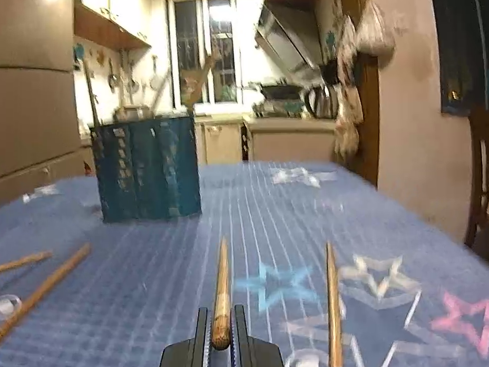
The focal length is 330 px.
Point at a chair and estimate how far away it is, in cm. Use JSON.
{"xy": [488, 166], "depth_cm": 121.0}
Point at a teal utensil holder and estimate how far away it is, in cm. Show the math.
Position in the image: (146, 168)
Endpoints: (141, 117), (151, 221)
Size in pixels = sqrt((151 - 141)**2 + (221 - 117)**2) = 104 px
Physical size ~ 13.5 cm
Distance from the camera = focal length * physical size / size in pixels = 330 * 13.5 / 104 = 42.8 cm
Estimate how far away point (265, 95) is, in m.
2.150
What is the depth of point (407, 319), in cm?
19.2
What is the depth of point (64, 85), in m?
1.111
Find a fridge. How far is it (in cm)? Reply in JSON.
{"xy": [25, 45], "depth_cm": 82.9}
